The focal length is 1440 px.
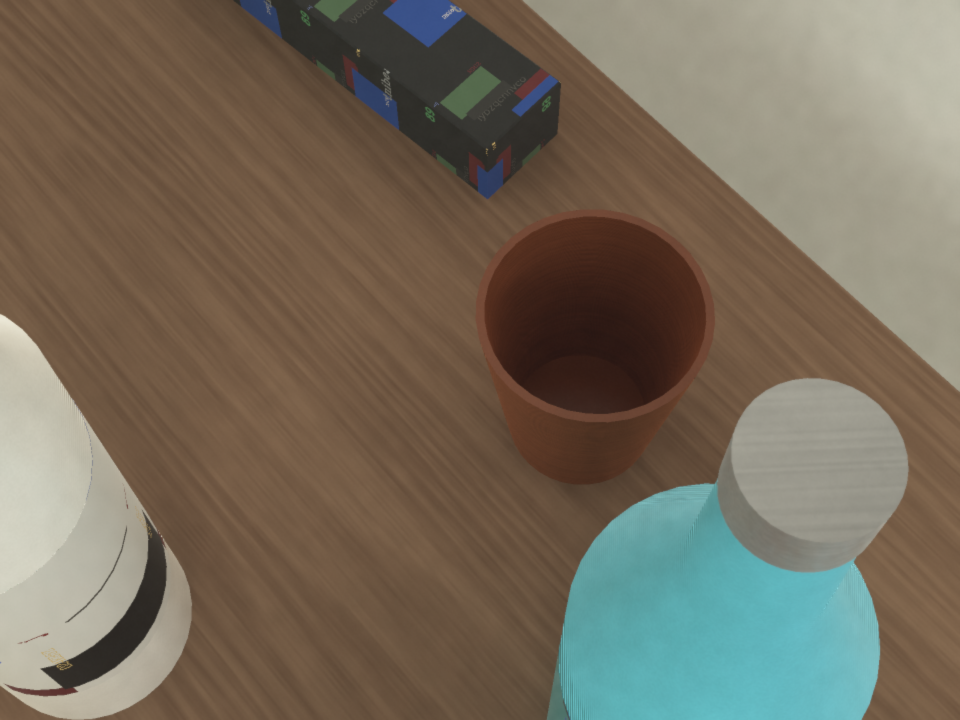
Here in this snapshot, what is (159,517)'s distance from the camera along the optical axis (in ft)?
1.835

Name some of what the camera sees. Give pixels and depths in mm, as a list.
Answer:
- bottle [742, 576]: 269 mm

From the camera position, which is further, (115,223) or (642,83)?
(642,83)

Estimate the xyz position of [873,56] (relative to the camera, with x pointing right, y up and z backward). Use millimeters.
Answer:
(193, 149, -708)

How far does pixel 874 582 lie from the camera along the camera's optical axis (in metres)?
0.546

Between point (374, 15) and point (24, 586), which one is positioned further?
point (374, 15)

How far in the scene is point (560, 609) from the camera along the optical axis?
0.543 meters

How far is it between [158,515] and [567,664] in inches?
9.98

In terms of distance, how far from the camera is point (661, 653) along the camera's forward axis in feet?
1.029

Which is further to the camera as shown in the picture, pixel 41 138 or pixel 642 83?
pixel 642 83

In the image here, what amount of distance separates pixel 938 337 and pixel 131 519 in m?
0.525

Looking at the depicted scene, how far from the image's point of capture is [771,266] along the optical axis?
60.4 centimetres

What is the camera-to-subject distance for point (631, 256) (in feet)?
1.713

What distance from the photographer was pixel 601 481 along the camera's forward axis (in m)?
0.563

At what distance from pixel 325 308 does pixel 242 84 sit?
0.120 m

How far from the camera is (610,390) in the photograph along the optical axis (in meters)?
0.576

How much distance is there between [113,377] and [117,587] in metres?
0.154

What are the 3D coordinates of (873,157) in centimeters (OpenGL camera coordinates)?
(20.7, 10.7, -76.1)
